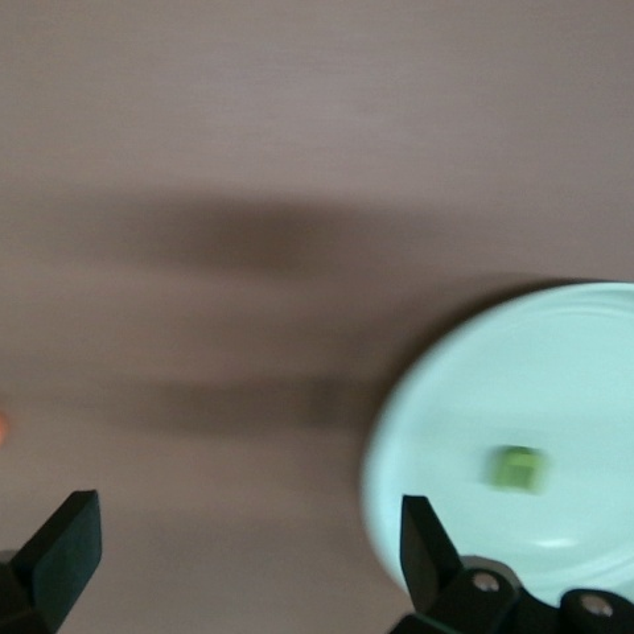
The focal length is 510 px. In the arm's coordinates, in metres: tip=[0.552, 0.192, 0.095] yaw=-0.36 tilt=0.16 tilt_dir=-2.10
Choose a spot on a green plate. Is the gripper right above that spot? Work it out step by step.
Green plate: at (601, 357)
Spot straight below the gripper: (270, 383)
Gap right in the picture ≈ 0.162 m
Gap up in the picture ≈ 0.016 m
Picture right, in the arm's axes = (cos(yaw), sin(yaw)) = (cos(-0.36), sin(-0.36)) = (0.936, -0.352)
Picture up, in the arm's axes = (-sin(yaw), cos(yaw)) = (0.352, 0.936)
Move = gap right × picture right + gap up × picture up = 0.162 × (0.936, -0.352) + 0.016 × (0.352, 0.936) = (0.157, -0.042) m
Target = tip + move = (0.552, 0.192) + (0.157, -0.042) = (0.709, 0.150) m
Length of the move = √(0.157² + (-0.042)²) = 0.163 m
Lined up (within 0.02 m)? 0.163 ≥ 0.02, so no
